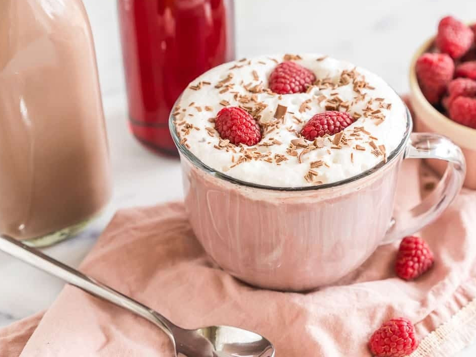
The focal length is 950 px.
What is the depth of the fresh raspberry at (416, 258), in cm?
44.6
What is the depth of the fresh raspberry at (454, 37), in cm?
51.2
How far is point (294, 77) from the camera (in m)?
0.429
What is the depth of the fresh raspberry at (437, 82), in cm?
50.0
